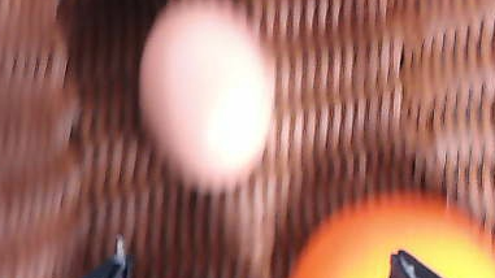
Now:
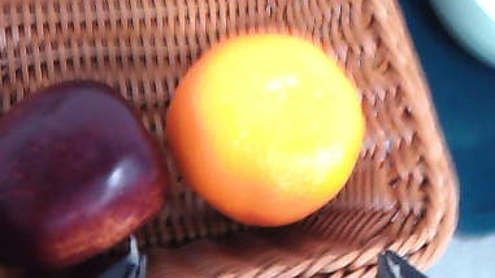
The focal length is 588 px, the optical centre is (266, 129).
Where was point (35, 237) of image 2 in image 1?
out of view
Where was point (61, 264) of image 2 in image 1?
out of view
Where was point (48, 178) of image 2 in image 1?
out of view
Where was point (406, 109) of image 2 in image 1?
out of view
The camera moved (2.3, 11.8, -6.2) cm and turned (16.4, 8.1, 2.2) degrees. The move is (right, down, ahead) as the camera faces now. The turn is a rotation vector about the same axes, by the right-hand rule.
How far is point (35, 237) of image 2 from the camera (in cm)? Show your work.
In image 1: out of view, so can't triangulate
Depth ≈ 18.8 cm
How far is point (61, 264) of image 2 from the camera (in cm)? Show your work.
In image 1: out of view, so can't triangulate
Depth ≈ 19.6 cm
